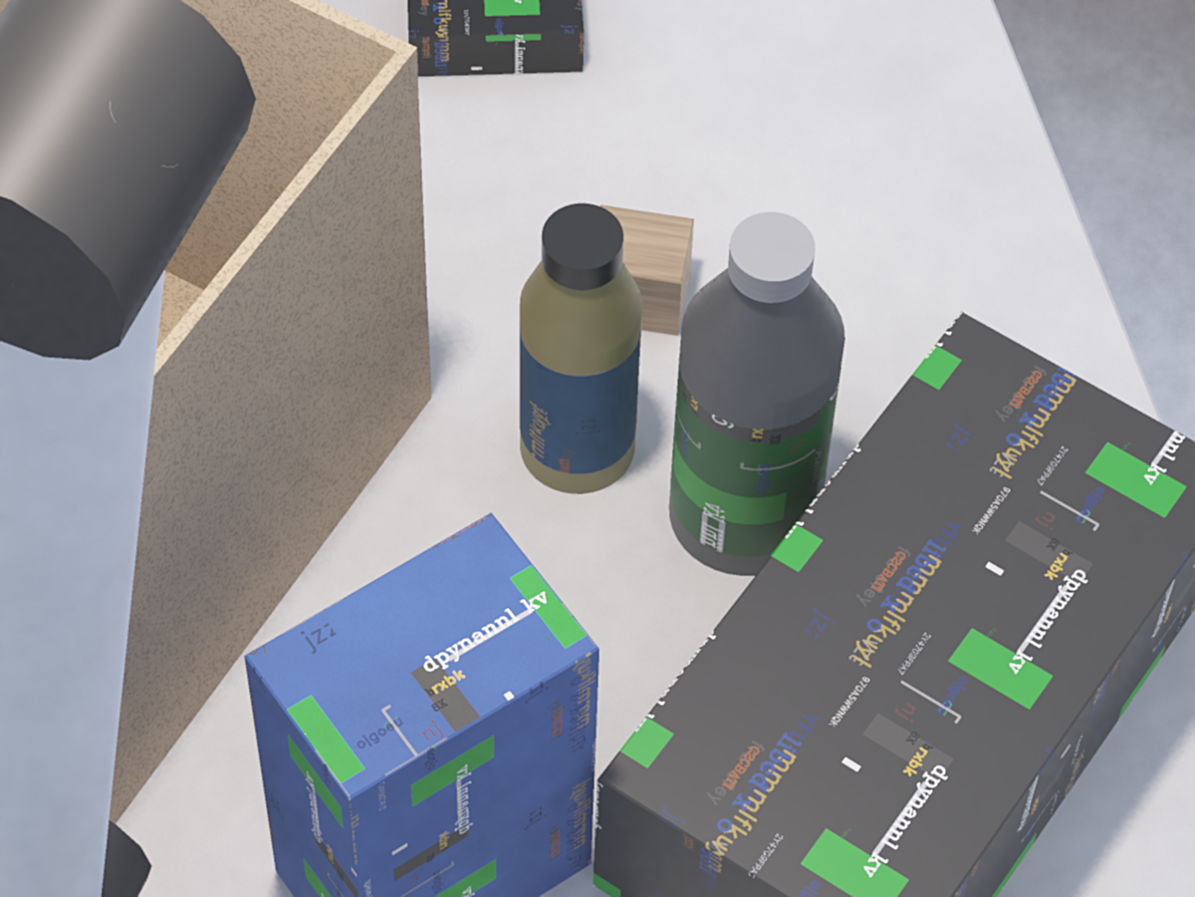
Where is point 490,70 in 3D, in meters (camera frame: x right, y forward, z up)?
(-0.046, 1.423, 0.162)

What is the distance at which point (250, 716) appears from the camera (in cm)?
125.7

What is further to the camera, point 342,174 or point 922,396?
point 922,396

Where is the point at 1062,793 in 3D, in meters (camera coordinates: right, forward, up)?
(0.172, 1.231, -0.128)

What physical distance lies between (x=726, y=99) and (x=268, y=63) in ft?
0.925

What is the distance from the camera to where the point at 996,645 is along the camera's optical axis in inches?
46.45

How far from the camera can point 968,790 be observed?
1.149m

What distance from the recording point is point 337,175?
3.737 ft

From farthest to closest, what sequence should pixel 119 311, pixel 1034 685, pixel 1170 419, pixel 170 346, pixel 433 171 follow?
pixel 1170 419
pixel 433 171
pixel 1034 685
pixel 170 346
pixel 119 311

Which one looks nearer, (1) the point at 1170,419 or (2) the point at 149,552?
(2) the point at 149,552

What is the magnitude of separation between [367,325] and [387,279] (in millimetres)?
19

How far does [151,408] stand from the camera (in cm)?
108.6

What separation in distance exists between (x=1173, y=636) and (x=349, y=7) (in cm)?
45.5

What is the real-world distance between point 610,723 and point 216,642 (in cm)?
15.2

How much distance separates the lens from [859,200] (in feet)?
4.573

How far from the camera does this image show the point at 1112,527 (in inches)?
47.53

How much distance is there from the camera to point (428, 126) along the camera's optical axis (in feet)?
4.629
